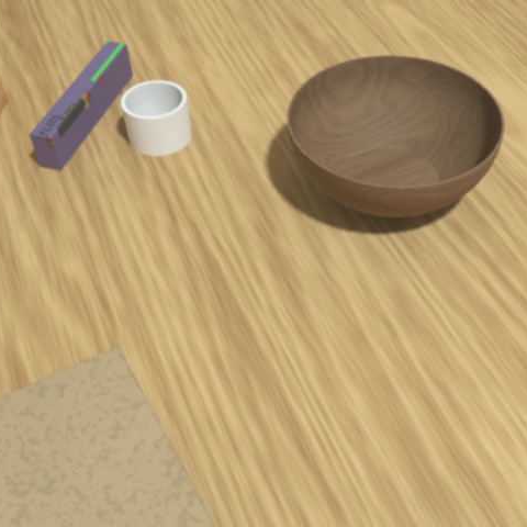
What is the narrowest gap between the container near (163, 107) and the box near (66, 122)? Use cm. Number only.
1.9
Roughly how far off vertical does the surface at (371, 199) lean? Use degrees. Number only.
13
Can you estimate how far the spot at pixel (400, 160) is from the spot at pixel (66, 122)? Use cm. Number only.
15.9
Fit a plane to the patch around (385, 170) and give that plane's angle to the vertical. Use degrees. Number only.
90
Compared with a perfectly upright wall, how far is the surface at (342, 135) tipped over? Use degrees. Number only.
47
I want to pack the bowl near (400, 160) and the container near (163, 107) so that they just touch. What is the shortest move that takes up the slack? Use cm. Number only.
5.7
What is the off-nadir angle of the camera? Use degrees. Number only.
43
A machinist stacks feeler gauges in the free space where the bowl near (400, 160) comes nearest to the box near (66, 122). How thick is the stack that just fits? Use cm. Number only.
10.6
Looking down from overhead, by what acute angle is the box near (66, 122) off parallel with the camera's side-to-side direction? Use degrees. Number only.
72
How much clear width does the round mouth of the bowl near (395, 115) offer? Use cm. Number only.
9.2
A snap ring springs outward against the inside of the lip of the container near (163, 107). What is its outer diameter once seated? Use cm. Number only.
2.7
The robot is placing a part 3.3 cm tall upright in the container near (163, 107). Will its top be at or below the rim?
no
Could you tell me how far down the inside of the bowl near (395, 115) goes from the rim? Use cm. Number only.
3.7
